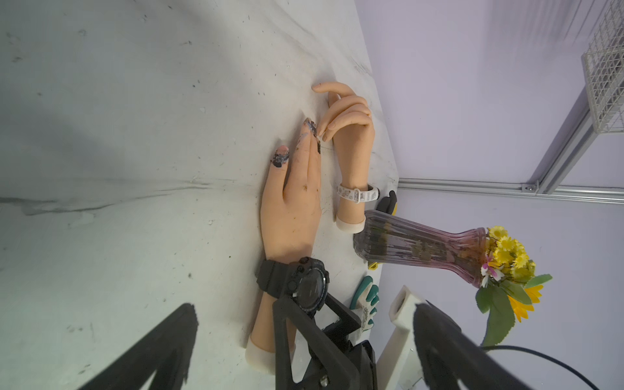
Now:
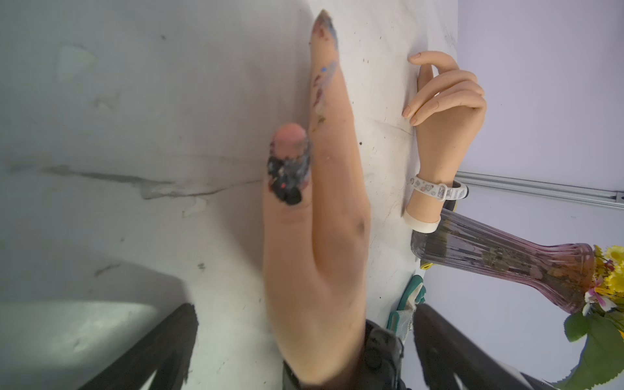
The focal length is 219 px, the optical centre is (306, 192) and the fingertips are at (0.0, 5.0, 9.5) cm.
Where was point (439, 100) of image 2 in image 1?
[337, 121]
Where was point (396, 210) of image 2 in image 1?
[328, 216]
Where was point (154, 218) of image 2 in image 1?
[38, 230]
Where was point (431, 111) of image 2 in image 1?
[333, 130]
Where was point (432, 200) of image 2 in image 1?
[352, 204]
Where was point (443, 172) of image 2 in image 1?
[355, 179]
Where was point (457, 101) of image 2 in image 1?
[348, 121]
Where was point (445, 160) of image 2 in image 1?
[354, 168]
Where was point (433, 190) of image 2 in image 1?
[350, 194]
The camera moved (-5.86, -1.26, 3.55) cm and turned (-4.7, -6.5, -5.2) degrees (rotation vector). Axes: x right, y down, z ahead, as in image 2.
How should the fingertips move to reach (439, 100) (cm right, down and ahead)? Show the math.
Match in image 1: (337, 121)
Lens distortion: small
Without the rotation = (337, 121) rotated by (4.7, 6.5, 5.2) degrees = (372, 103)
Shift in x = 372 - 439 = -67 px
Pixels from centre = 372 - 306 = 66 px
Depth = (focal length × move right - pixels from centre × move ahead) / shift = (219 × (-5.86) - 66 × 3.55) / (-67) = (-1283.34 - 234.3) / (-67) = -1517.64 / (-67) = 22.7 cm
Right of the camera ≈ 13.8 cm
Down from the camera ≈ -8.9 cm
Offset = (right, down, depth) - fingertips = (13.8, -8.9, 22.7) - (0.0, 5.0, 9.5) = (13.8, -13.9, 13.2) cm
Would closing now pinch that exact spot? no
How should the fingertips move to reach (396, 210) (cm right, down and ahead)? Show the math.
Match in image 1: (328, 216)
Lens distortion: small
Without the rotation = (328, 216) rotated by (4.7, 6.5, 5.2) degrees = (352, 201)
Shift in x = 352 - 396 = -44 px
Pixels from centre = 352 - 306 = 46 px
Depth = (focal length × move right - pixels from centre × move ahead) / shift = (219 × (-5.86) - 46 × 3.55) / (-44) = (-1283.34 - 163.3) / (-44) = -1446.64 / (-44) = 32.9 cm
Right of the camera ≈ 13.6 cm
Down from the camera ≈ 2.5 cm
Offset = (right, down, depth) - fingertips = (13.6, 2.5, 32.9) - (0.0, 5.0, 9.5) = (13.6, -2.5, 23.4) cm
Would closing now pinch that exact spot? no
